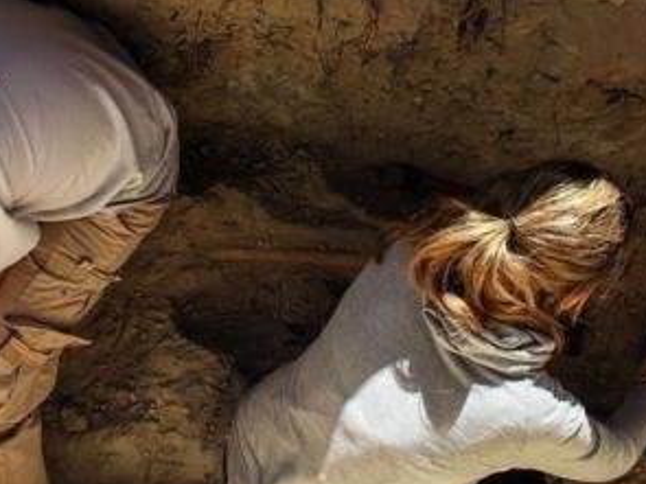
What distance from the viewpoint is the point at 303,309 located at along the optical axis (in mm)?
2906

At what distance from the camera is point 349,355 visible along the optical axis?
213 cm

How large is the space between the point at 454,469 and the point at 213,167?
1125mm

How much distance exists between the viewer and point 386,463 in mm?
2093

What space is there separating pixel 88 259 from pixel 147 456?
553 millimetres

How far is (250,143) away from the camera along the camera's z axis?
113 inches

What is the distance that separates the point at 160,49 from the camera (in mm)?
2559

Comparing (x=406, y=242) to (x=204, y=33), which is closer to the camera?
(x=406, y=242)

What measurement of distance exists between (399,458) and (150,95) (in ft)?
2.98

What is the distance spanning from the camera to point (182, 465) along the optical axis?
275 centimetres

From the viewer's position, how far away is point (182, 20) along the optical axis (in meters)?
2.49

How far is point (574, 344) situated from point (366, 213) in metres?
0.62

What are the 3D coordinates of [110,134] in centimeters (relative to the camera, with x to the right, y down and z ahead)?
(-43, -22, 225)

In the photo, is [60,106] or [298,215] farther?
[298,215]

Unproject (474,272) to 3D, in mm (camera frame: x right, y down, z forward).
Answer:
(250, 50, 1885)

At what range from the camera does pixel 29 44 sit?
83.7 inches

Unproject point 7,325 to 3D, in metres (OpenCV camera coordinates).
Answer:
(-0.69, 0.18, 2.44)

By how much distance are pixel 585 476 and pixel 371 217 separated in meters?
0.93

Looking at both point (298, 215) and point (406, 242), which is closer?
point (406, 242)

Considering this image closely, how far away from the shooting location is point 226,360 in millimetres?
2782

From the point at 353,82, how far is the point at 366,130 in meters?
0.17
